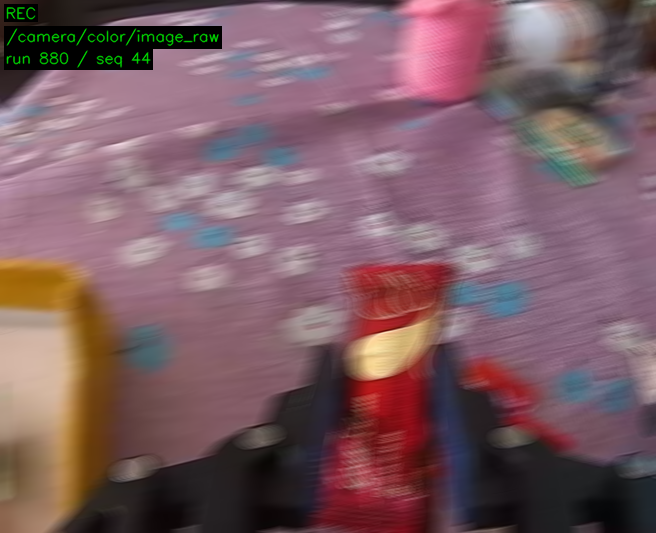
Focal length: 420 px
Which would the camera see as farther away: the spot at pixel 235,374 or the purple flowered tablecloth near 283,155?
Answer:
purple flowered tablecloth near 283,155
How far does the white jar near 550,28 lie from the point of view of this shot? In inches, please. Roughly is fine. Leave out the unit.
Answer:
15
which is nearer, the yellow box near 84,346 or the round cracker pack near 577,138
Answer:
yellow box
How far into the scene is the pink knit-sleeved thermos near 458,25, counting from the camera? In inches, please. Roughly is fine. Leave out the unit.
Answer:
11
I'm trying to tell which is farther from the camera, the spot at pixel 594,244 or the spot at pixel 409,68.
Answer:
spot at pixel 409,68
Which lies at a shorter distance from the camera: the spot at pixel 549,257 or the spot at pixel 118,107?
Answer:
spot at pixel 549,257
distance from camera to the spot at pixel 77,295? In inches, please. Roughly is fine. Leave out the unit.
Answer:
7
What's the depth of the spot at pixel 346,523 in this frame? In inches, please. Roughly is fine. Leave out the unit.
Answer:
4
